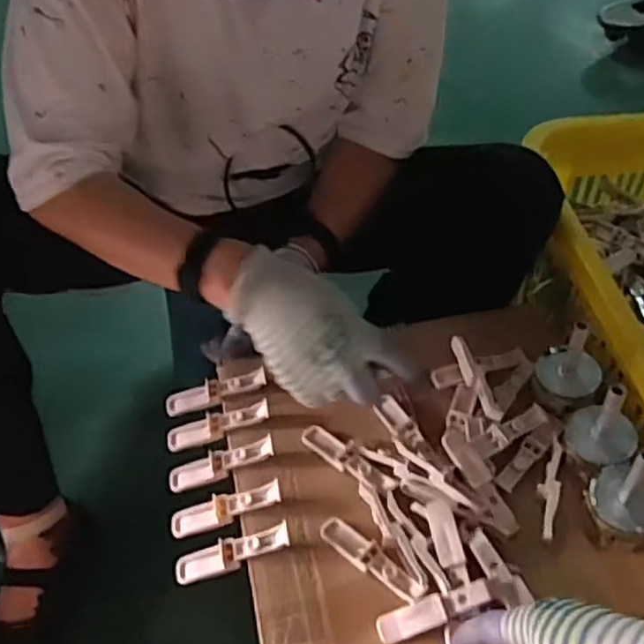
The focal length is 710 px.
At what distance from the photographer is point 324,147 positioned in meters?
0.91

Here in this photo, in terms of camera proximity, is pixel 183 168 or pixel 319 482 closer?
pixel 319 482

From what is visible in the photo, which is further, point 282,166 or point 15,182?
point 282,166

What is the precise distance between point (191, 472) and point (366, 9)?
48.9cm

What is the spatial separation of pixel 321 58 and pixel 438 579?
0.52 meters

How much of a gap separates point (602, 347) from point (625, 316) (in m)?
0.09

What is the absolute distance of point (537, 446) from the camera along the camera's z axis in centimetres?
63.3

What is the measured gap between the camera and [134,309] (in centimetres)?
115.9

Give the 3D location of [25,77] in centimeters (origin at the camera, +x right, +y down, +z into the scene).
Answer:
(-25.5, -21.1, 64.7)

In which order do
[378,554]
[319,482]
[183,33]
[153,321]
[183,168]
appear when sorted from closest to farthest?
[378,554]
[319,482]
[183,33]
[183,168]
[153,321]

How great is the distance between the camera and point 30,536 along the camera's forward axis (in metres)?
0.86

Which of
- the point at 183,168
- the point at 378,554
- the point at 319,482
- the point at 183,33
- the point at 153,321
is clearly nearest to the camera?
the point at 378,554

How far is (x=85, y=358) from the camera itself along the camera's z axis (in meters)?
1.11

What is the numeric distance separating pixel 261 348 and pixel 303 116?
32.9 cm

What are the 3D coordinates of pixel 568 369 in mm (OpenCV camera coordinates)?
(231, 44, 642)

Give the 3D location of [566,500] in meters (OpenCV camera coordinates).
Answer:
(0.217, 0.158, 0.602)

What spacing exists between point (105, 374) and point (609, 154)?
0.81m

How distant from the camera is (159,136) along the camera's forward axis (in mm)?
793

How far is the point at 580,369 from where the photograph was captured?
0.66 m

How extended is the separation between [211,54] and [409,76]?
22.6 cm

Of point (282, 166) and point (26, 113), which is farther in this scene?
point (282, 166)

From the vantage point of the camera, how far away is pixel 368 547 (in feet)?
1.88

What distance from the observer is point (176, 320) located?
115.3 centimetres
